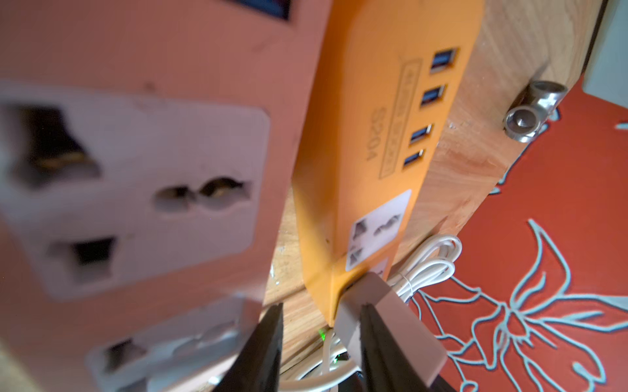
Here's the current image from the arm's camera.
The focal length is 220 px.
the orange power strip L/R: Right.
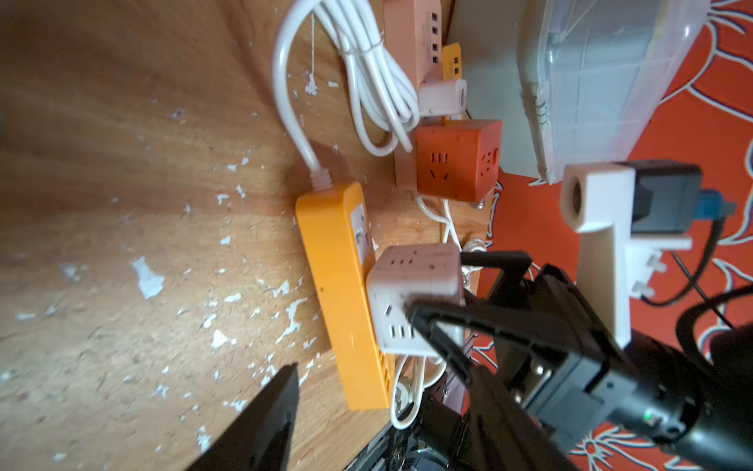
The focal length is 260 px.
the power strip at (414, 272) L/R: Right.
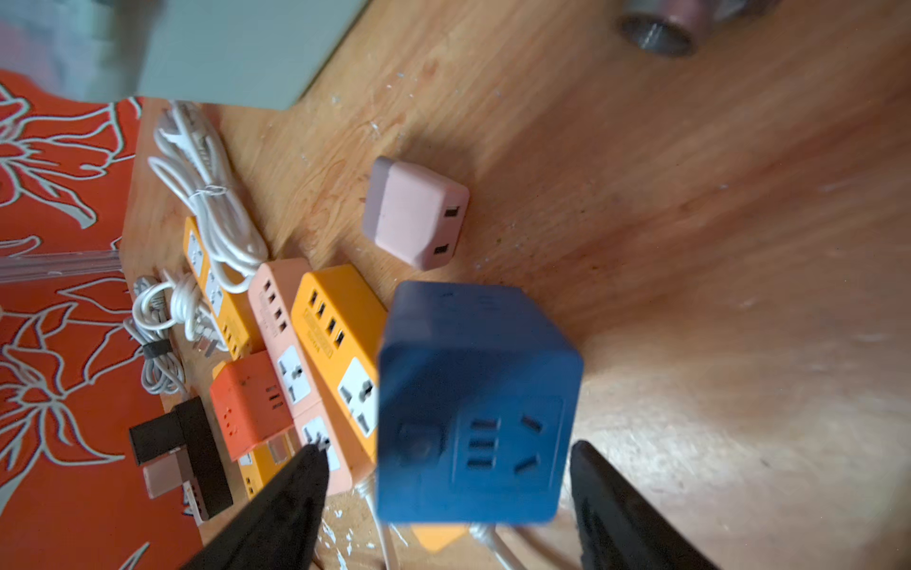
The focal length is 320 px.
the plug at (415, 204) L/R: Left.
